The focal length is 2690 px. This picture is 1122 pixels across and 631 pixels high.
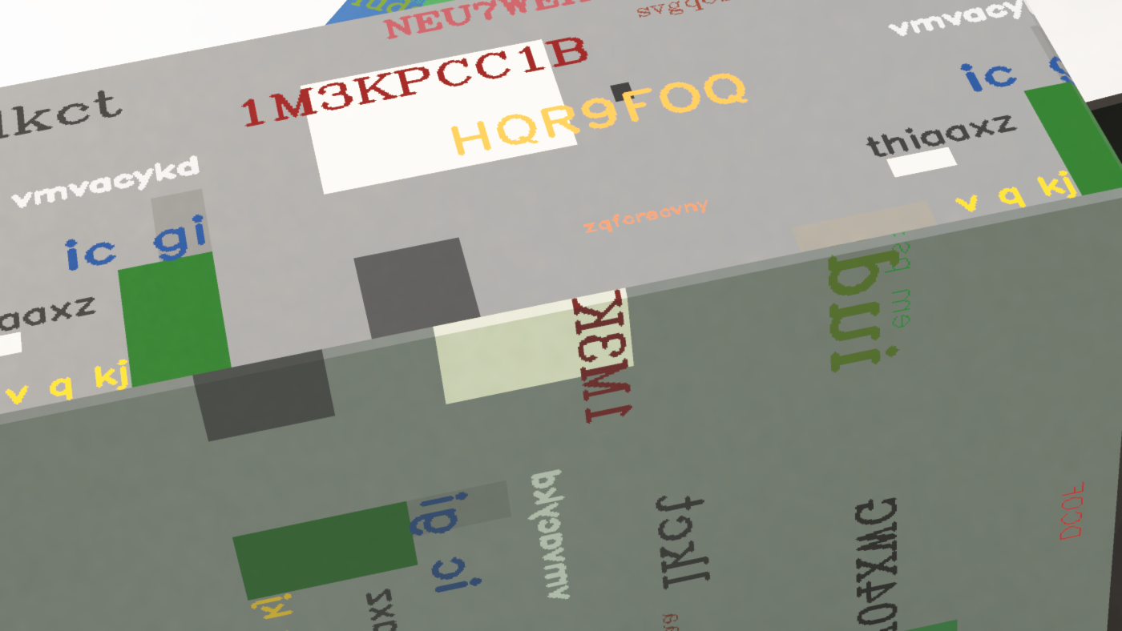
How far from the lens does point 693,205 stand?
30.9cm

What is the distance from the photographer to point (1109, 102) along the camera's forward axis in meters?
0.562

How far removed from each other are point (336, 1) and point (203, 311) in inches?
16.78

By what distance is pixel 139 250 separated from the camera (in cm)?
31.1

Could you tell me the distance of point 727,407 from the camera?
31.3 cm

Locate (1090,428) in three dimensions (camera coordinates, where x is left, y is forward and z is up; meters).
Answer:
(-0.065, 0.328, -0.014)

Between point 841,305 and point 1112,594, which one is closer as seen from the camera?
point 841,305

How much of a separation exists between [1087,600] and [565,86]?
9.7 centimetres

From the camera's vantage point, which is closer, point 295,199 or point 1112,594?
point 295,199

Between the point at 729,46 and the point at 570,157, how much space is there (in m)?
0.028

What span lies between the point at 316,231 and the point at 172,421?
0.096ft

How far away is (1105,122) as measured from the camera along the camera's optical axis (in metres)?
0.563

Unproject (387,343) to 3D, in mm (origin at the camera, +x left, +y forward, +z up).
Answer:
(19, 297, -3)

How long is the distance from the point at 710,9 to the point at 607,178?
3.5 centimetres

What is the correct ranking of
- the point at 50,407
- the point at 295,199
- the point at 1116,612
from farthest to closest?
the point at 1116,612 > the point at 295,199 > the point at 50,407

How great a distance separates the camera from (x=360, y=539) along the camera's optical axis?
12.42 inches

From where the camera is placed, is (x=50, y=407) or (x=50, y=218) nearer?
(x=50, y=407)

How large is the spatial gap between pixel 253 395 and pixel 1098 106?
0.306m

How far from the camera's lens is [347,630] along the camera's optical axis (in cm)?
32.5

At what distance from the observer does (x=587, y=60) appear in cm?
33.1

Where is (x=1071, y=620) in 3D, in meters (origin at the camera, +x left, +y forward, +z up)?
(-0.067, 0.352, -0.040)

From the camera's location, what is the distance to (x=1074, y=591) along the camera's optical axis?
0.348 m

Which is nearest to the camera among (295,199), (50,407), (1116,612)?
(50,407)
